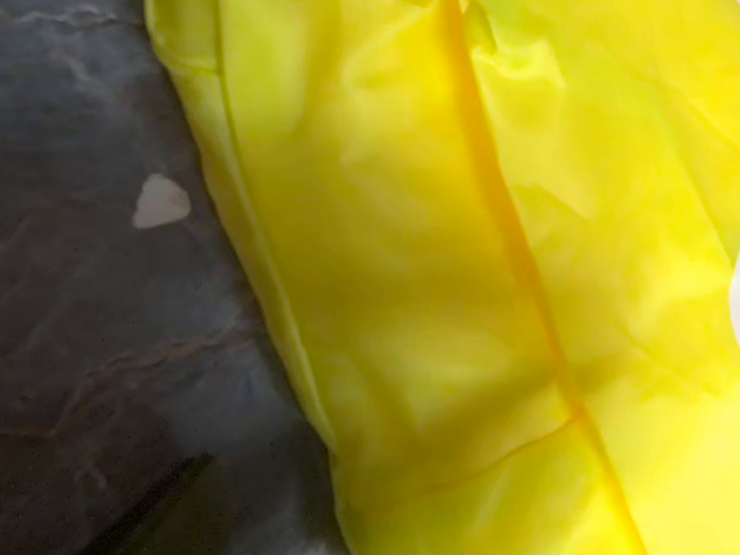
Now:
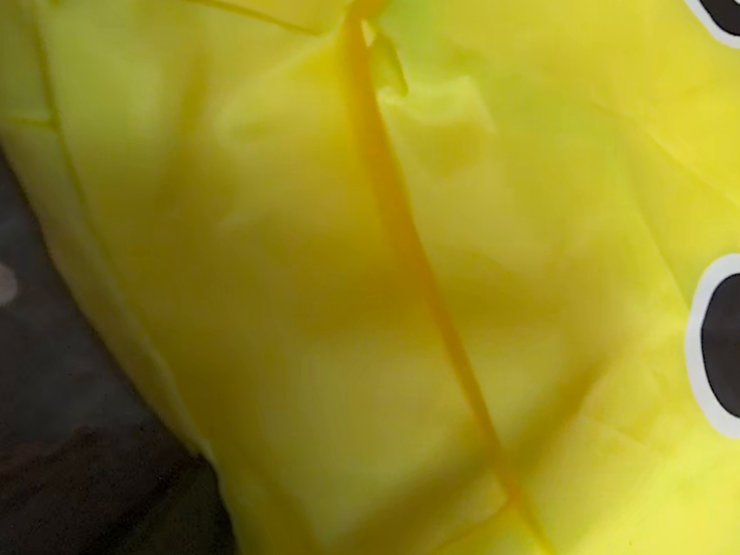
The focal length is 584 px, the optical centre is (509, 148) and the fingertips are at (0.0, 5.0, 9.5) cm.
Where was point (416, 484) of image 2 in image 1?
[494, 391]
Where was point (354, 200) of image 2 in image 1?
[449, 143]
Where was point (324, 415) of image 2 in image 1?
[425, 325]
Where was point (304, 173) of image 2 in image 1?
[409, 117]
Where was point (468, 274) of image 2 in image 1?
[543, 216]
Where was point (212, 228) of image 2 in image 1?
[334, 161]
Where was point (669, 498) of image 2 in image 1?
[718, 435]
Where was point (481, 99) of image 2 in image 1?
[554, 60]
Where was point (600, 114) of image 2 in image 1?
[650, 84]
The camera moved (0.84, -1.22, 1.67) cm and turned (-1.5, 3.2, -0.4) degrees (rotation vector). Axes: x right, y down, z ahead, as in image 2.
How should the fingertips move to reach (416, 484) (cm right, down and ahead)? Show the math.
In image 1: (494, 391)
Lens distortion: small
Without the rotation = (494, 391) rotated by (1.5, -3.2, 0.4) degrees = (460, 374)
Shift in y = 374 − 484 = -110 px
Pixels from centre = 374 − 148 = 226 px
Depth = (focal length × move down − pixels from centre × move ahead) / shift = (584 × (-1.22) − 226 × 1.67) / (-110) = (-712.48 − 377.42) / (-110) = -1089.9 / (-110) = 9.9 cm
Right of the camera ≈ -1.6 cm
Down from the camera ≈ 5.3 cm
From the fingertips = (right, down, depth) − fingertips = (-1.6, 5.3, 9.9) − (0.0, 5.0, 9.5) = (-1.6, 0.3, 0.4) cm
Would the fingertips close on that exact spot? yes
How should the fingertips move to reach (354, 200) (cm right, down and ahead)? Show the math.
In image 1: (449, 143)
Lens distortion: small
Without the rotation = (449, 143) rotated by (1.5, -3.2, 0.4) degrees = (416, 127)
Shift in y = 127 − 200 = -73 px
Pixels from centre = 127 − 148 = -21 px
Depth = (focal length × move down − pixels from centre × move ahead) / shift = (584 × (-1.22) − (-21) × 1.67) / (-73) = (-712.48 − (-35.07)) / (-73) = -677.41 / (-73) = 9.3 cm
Right of the camera = (x − centre x) × depth / focal length = (354 − 509) × 9.3 / 584 = -2.5 cm
Down from the camera = (y − centre y) × depth / focal length = (200 − 148) × 9.3 / 584 = 0.8 cm
From the fingertips = (right, down, depth) − fingertips = (-2.5, 0.8, 9.3) − (0.0, 5.0, 9.5) = (-2.5, -4.2, -0.2) cm
Would the fingertips close on that exact spot? no
